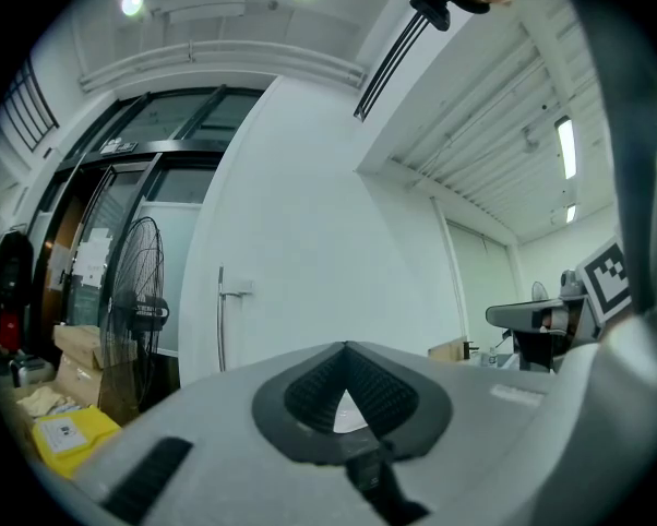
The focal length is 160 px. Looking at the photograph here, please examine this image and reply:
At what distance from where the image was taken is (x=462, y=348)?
1174 mm

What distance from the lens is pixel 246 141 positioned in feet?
3.83

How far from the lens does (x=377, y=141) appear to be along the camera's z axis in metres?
1.15

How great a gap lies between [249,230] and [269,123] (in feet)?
4.04

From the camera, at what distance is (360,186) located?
1.40 metres

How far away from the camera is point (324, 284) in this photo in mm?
1025

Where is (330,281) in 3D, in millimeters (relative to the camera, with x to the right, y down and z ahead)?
(10, 115, 1043)

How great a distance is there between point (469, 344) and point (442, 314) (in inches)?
16.28

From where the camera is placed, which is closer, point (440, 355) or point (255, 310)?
point (255, 310)

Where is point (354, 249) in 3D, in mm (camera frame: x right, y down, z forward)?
(184, -99, 1170)

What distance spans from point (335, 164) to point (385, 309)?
132.4cm

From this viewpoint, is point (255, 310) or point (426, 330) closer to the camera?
point (255, 310)

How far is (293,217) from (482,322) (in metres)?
2.84

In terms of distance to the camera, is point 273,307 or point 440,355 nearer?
point 273,307

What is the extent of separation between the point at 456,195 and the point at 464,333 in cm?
191.1

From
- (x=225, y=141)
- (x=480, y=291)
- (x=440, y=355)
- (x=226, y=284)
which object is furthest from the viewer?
(x=480, y=291)

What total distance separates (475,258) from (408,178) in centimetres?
181.0

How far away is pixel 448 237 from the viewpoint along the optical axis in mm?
1618

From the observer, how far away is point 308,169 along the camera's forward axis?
1.26 m

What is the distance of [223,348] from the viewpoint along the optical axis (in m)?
0.72

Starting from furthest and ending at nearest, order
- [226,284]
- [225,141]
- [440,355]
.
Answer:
1. [225,141]
2. [440,355]
3. [226,284]

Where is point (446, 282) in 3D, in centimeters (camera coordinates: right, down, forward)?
(118.9, 19.3, 142.3)

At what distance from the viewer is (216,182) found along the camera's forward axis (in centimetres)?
98.6
